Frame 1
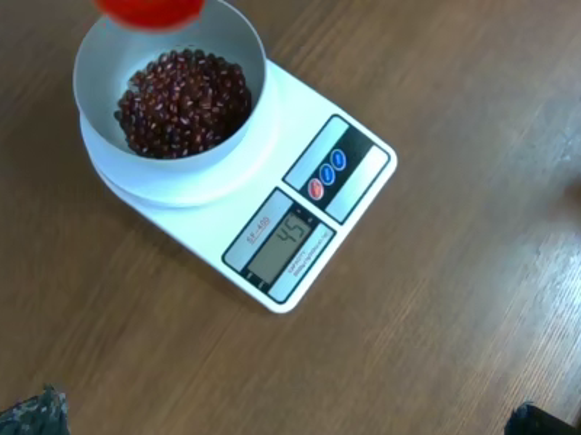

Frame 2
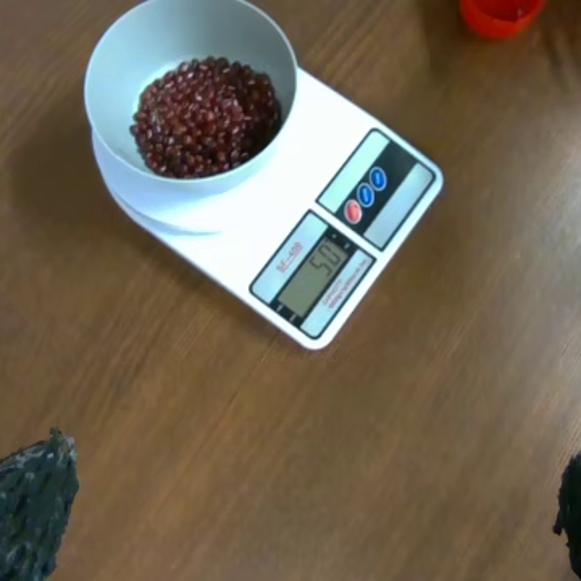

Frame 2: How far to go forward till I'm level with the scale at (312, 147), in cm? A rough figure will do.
29 centimetres forward.
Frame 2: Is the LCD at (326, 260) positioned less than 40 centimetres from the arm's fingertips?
yes
